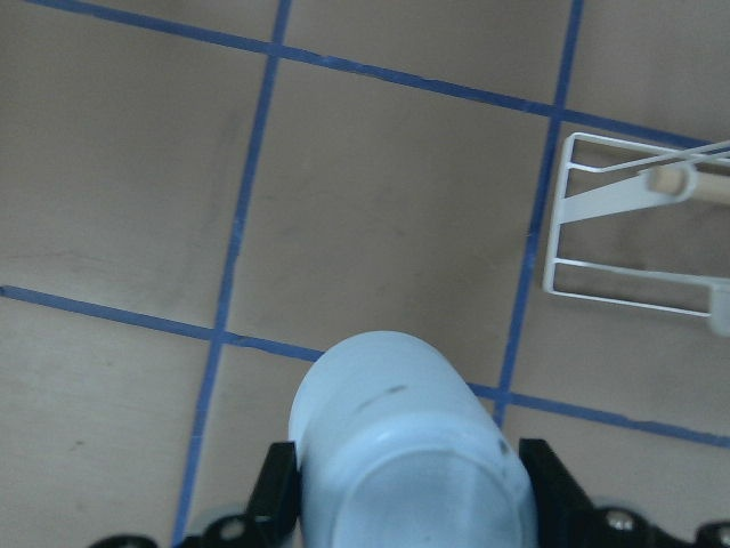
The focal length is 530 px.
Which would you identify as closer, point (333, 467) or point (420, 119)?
point (333, 467)

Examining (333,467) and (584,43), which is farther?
(584,43)

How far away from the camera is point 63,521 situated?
1.450 feet

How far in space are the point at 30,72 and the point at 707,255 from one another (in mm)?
574

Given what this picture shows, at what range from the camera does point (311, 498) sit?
5.40 inches

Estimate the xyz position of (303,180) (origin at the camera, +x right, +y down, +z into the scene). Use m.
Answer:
(-0.052, -0.076, 0.433)

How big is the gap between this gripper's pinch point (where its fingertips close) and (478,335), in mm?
286

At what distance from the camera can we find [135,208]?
435 mm

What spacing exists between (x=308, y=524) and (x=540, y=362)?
33.8 cm

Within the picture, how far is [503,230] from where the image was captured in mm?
432

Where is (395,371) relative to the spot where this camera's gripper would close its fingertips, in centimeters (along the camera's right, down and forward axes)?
(-0.3, -2.7, 0.6)

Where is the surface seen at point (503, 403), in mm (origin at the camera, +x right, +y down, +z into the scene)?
(112, 106, 436)

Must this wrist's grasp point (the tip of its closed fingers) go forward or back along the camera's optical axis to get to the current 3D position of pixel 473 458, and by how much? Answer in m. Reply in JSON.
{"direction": "back", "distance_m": 0.026}

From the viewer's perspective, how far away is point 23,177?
1.428 feet

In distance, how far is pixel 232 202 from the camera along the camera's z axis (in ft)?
1.43

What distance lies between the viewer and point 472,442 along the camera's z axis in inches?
5.33

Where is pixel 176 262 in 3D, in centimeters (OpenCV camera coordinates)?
(-15.7, -1.0, 43.6)

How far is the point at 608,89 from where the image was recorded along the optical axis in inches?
16.86

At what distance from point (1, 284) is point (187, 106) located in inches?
8.40

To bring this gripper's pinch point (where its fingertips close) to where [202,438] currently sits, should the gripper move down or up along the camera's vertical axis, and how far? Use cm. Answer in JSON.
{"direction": "down", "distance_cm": 7.9}

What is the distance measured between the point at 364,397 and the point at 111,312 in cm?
35.3

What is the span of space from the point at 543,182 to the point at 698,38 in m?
0.17

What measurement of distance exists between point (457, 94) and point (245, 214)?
198 millimetres

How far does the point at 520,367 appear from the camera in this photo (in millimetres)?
435

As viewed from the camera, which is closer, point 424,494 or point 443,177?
point 424,494
